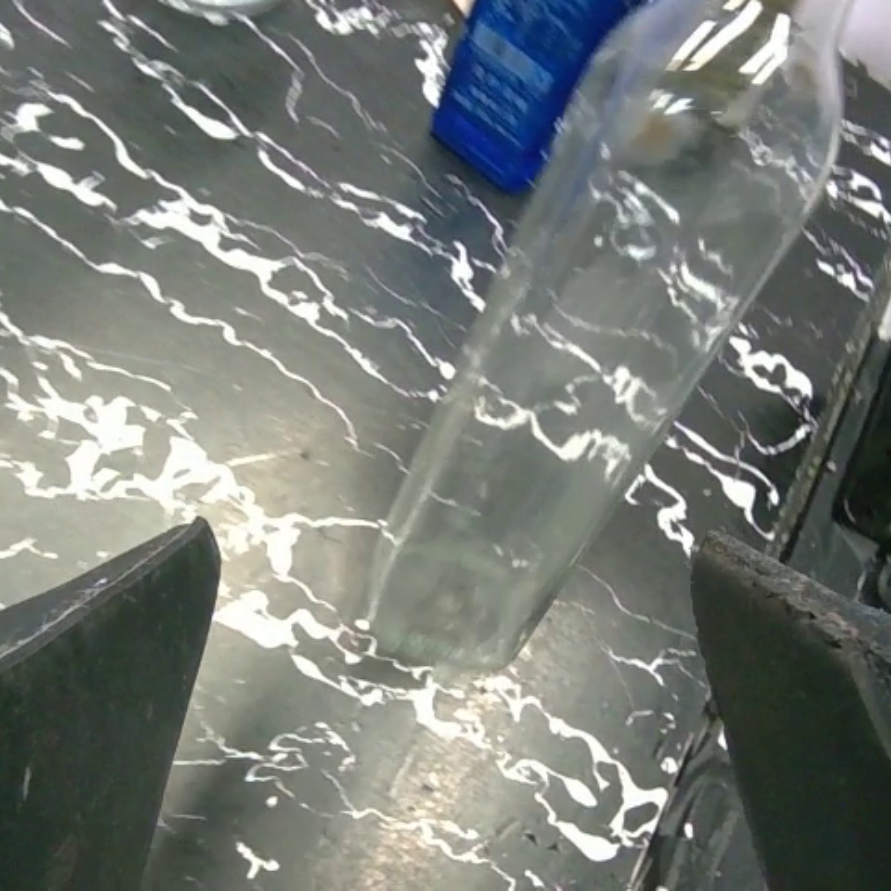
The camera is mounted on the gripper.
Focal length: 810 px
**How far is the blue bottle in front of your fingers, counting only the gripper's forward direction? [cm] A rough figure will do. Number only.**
28

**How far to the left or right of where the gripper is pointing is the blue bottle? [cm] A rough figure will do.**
right by 3

